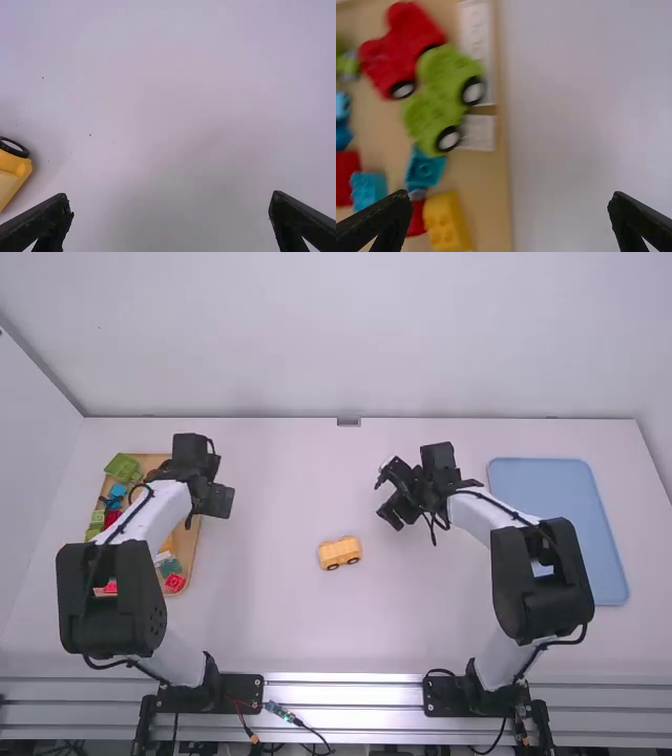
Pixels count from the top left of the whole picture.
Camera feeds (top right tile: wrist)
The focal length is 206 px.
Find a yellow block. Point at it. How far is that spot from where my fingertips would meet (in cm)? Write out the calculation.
Where the fingertips would meet: at (509, 202), depth: about 9.5 cm
Yellow block: at (446, 222), depth: about 19.6 cm
Ahead = object depth - fingertip depth = 19.6 - 9.5 = 10.1 cm
Right of the fingertips: about -6.0 cm
Down from the fingertips: about 5.6 cm
Distance = sqrt(ahead^2 + right^2 + down^2) = sqrt(10.1^2 + (-6.0)^2 + 5.6^2) = 13.0 cm
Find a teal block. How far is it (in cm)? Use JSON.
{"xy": [424, 167], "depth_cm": 20.3}
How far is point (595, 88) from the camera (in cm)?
17.0
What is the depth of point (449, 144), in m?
0.19
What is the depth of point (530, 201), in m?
0.19
